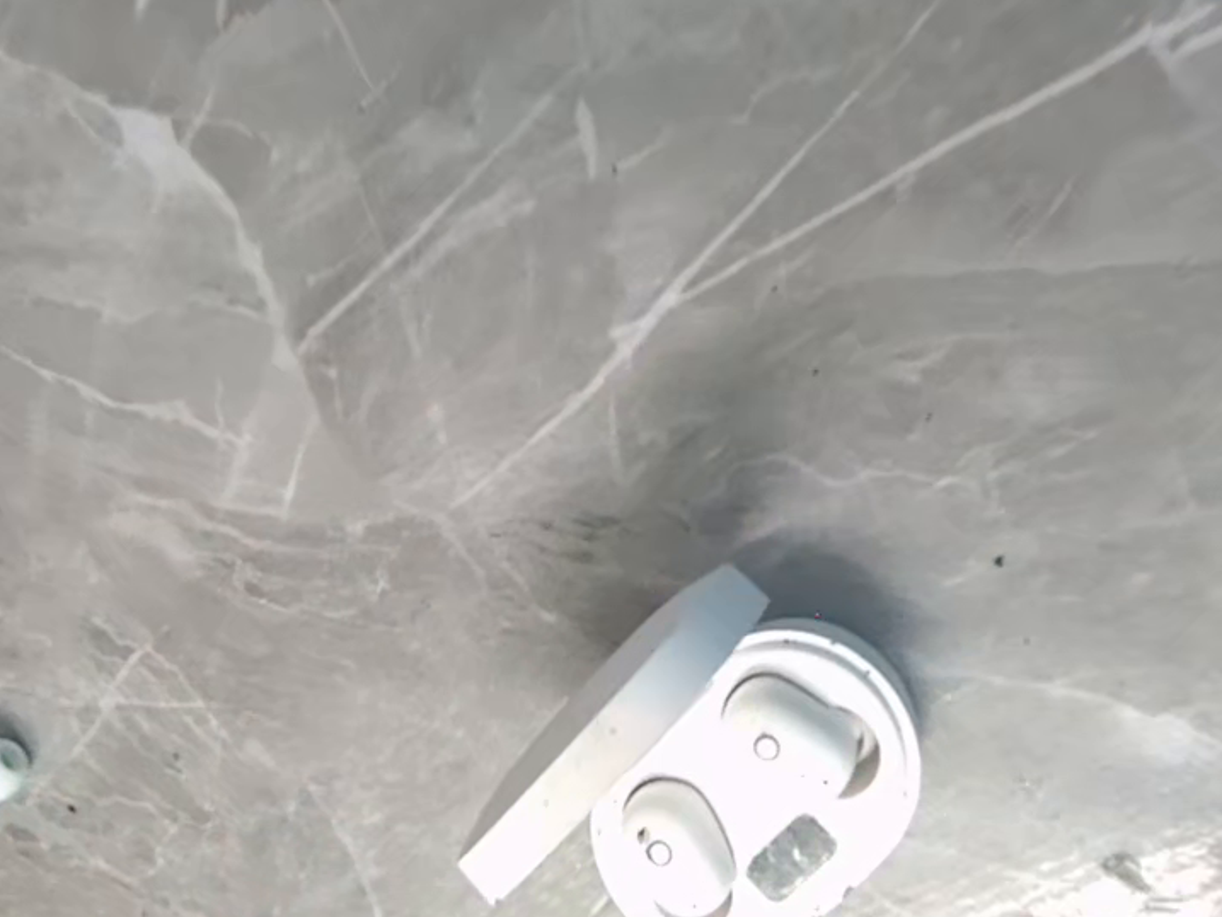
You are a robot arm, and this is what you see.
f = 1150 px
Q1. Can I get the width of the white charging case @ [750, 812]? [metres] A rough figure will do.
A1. 0.06

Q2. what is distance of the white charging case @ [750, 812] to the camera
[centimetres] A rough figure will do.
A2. 18

